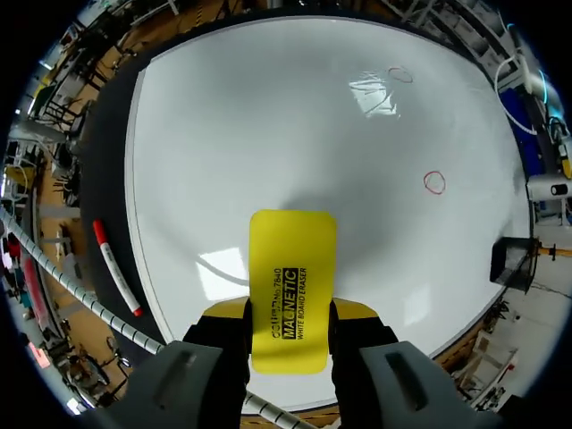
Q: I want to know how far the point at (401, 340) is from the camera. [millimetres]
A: around 170 millimetres
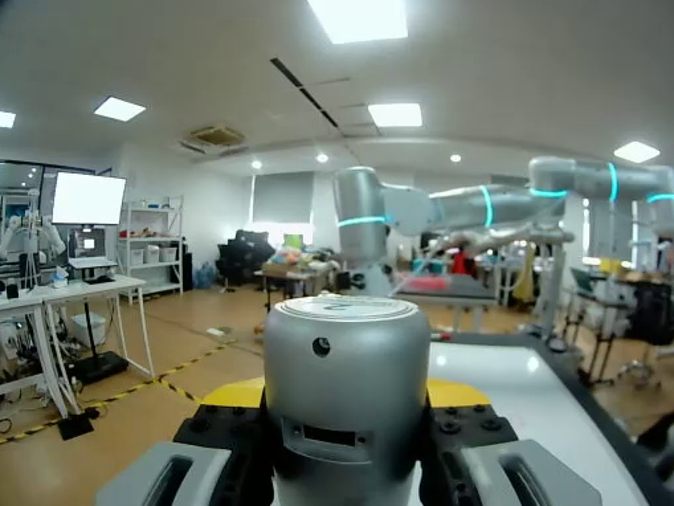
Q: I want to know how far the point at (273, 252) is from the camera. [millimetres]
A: around 5634 millimetres
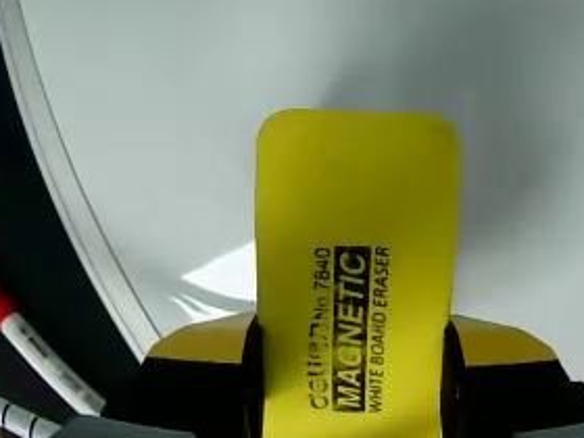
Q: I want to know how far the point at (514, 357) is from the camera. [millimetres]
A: around 81 millimetres
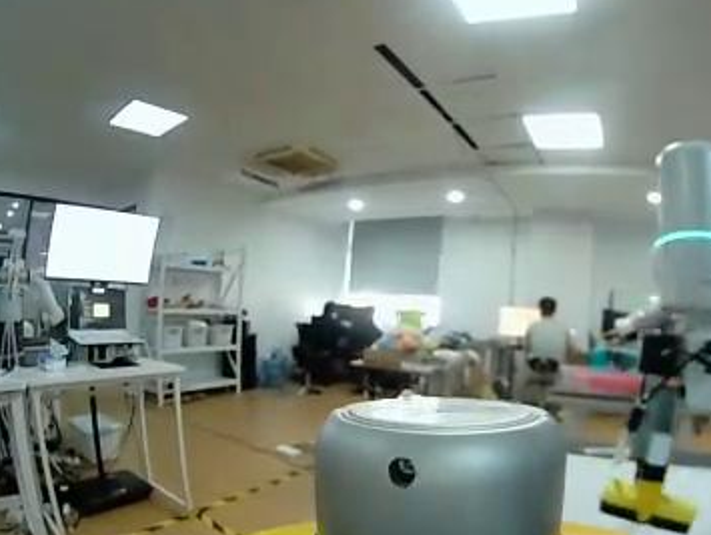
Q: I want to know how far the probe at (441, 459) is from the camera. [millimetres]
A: around 64 millimetres
